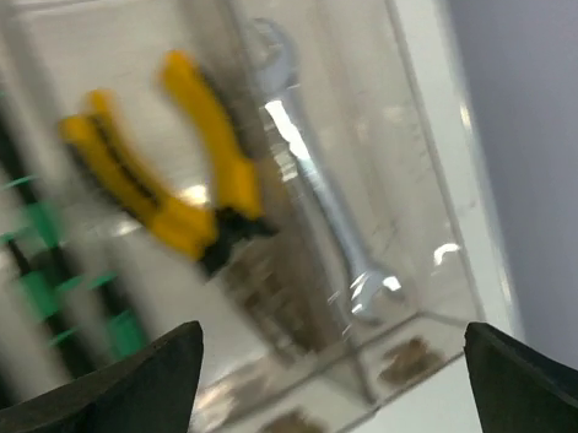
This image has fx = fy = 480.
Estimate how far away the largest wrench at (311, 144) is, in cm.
28.4
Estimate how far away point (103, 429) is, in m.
0.087
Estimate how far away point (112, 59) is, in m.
0.238
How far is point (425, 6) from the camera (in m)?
0.362
